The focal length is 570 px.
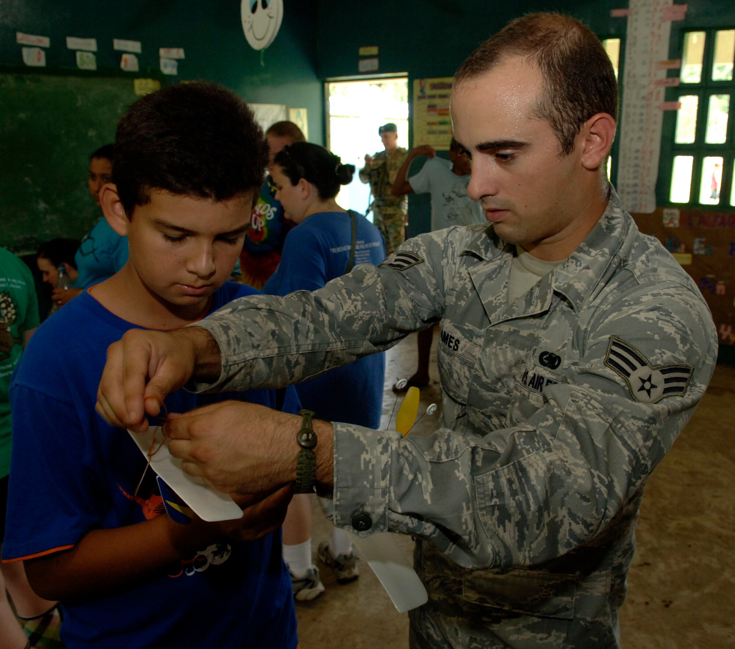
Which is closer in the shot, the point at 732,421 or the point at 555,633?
the point at 555,633

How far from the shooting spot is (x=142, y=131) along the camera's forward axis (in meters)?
0.94

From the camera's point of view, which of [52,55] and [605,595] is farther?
[52,55]

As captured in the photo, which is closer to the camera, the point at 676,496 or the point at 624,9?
the point at 676,496

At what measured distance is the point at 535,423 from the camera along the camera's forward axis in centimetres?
75

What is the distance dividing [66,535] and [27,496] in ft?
0.27

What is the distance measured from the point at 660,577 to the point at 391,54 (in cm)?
581

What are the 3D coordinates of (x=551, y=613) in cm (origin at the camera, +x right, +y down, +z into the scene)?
(34, 53, 105)

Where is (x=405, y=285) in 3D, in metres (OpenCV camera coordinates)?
(0.08, -0.08, 1.17)

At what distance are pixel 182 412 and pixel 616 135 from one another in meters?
5.33

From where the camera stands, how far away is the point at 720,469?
326 centimetres

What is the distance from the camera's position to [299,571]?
2.29 meters

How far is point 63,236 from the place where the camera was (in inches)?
172

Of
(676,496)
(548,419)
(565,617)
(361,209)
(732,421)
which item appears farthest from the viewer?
(361,209)

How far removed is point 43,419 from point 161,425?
0.21 metres

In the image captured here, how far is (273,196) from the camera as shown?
278 centimetres

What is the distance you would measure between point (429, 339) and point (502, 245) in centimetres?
323

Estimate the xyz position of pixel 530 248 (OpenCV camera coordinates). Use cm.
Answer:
(32, -15, 113)

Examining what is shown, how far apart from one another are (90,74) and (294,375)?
4.51 meters

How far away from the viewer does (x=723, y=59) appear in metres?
4.48

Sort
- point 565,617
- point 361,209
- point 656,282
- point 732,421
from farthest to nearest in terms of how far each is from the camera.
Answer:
point 361,209 > point 732,421 > point 565,617 > point 656,282

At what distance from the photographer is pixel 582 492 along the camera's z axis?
2.25ft

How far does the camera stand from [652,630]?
2.19 metres
